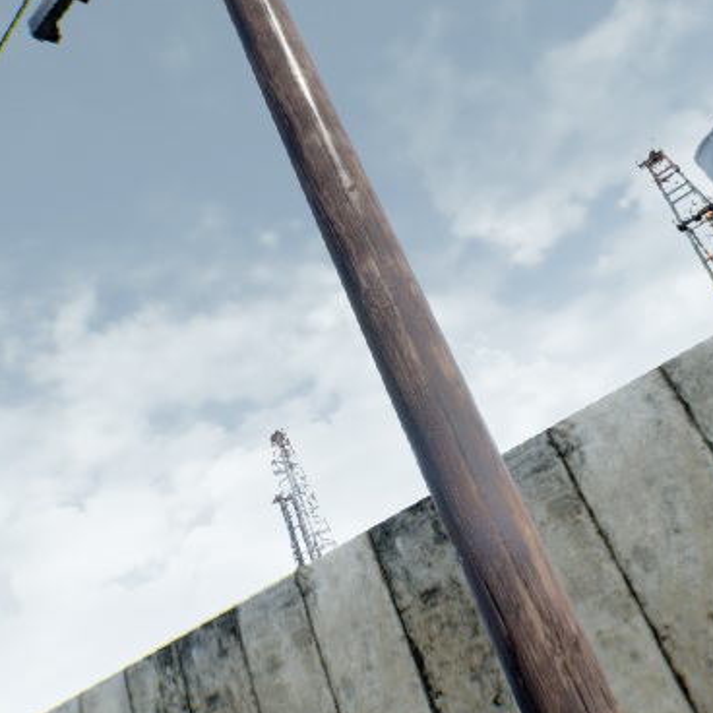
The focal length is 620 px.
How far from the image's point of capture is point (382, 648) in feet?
23.1

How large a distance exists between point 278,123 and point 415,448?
3.91ft

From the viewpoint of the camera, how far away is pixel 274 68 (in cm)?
209

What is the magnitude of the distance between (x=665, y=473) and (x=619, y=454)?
0.42m

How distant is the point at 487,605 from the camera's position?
151cm

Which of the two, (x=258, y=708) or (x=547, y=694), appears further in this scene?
(x=258, y=708)

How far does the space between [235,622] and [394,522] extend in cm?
284

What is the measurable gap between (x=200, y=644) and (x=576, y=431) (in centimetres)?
591

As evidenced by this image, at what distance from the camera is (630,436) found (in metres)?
5.42

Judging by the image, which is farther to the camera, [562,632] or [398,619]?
[398,619]

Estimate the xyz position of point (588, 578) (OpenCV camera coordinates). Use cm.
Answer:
(211, 196, 564)

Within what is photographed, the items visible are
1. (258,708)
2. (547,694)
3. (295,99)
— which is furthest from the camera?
(258,708)

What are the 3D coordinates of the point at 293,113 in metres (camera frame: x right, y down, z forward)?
(-0.20, -0.81, 2.01)

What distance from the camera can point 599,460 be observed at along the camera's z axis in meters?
5.60

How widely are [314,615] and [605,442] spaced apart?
4.04 meters

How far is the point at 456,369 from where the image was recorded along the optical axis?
170 cm

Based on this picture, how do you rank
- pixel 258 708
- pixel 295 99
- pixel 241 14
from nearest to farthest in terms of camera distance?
pixel 295 99, pixel 241 14, pixel 258 708

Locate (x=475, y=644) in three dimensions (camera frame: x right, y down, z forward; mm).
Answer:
(1206, 2762, 6328)

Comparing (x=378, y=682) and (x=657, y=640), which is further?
(x=378, y=682)

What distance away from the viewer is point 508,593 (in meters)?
1.47

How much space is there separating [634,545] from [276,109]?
16.2ft

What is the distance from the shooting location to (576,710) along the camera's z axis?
1.38 m

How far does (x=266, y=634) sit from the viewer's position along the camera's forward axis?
8.13m
